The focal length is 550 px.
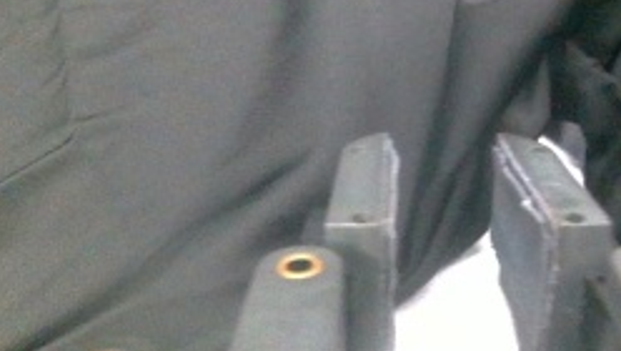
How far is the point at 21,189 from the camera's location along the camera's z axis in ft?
0.512

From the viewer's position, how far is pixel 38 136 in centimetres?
16.2

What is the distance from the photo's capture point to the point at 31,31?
0.593 ft

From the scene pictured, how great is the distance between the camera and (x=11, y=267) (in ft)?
0.488

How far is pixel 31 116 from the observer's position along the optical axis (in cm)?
16.5

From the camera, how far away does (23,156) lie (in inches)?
6.27

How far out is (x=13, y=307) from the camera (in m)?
0.131

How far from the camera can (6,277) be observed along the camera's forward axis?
0.484ft
